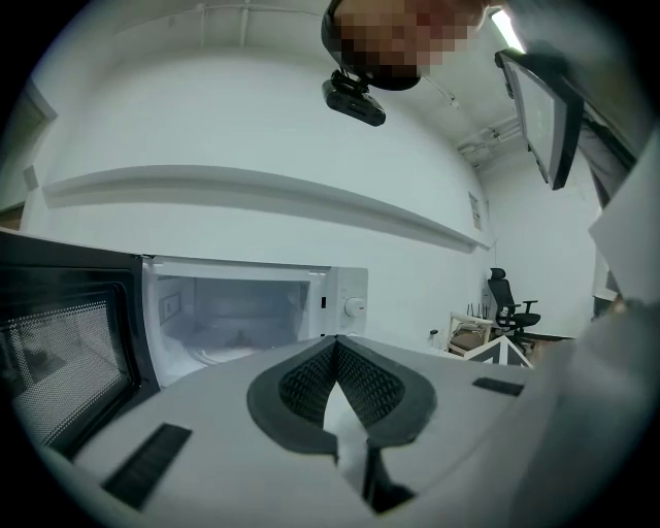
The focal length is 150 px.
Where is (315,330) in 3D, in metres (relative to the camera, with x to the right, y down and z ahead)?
(-0.033, 0.131, 0.288)

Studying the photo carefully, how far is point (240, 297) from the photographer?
1.452 feet

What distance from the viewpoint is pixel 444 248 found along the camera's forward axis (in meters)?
1.442

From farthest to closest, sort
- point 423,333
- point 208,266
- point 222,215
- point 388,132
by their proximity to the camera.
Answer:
point 423,333 → point 388,132 → point 222,215 → point 208,266

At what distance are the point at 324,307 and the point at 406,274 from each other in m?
1.063

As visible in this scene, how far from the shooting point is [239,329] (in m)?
0.400

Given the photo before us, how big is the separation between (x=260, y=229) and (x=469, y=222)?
2222 mm

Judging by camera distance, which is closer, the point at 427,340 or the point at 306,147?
the point at 306,147

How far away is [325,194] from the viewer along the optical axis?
2.841 ft

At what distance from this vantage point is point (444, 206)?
4.100ft

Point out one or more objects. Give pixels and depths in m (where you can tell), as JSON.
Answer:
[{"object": "white microwave", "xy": [242, 316], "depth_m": 0.441}, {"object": "open door", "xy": [58, 347]}]

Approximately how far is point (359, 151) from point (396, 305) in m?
1.123

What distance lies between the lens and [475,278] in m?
1.837

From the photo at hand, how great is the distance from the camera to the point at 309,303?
288mm

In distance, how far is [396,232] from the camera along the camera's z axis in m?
1.143

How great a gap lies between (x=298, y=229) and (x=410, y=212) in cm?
80.9

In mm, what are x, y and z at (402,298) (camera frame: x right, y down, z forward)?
(555, 276, 1141)

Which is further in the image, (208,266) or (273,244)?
(273,244)
